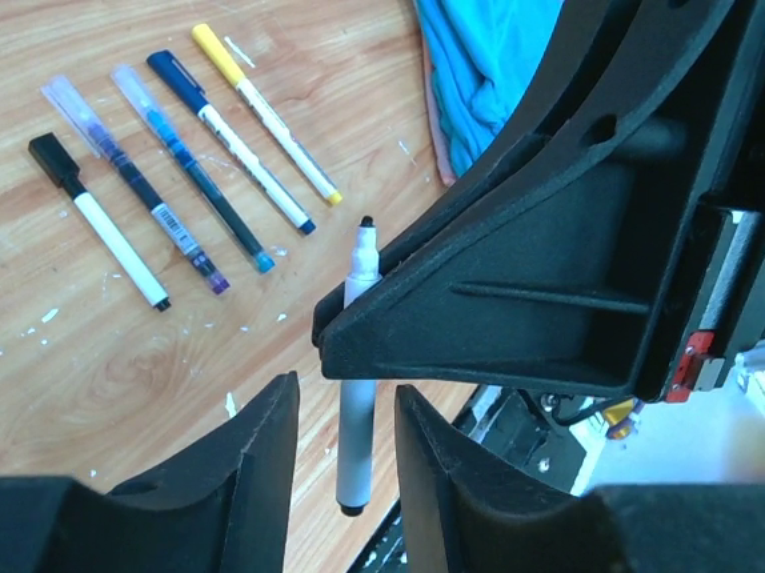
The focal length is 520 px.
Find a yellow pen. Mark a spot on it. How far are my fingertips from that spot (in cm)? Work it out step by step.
Where the fingertips would meet: at (344, 389), depth ≈ 14.9 cm
Yellow pen: at (203, 36), depth ≈ 32.8 cm
Forward = object depth - fingertip depth = 32.8 - 14.9 = 17.9 cm
Right of the fingertips ≈ -9.0 cm
Down from the fingertips ≈ -20.2 cm
Straight-line distance = sqrt(forward^2 + right^2 + down^2) = sqrt(17.9^2 + (-9.0)^2 + (-20.2)^2) = 28.5 cm
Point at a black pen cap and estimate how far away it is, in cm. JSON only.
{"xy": [47, 149], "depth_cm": 25.6}
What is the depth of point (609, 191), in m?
0.124
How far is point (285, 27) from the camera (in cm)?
38.1
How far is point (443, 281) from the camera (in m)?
0.124
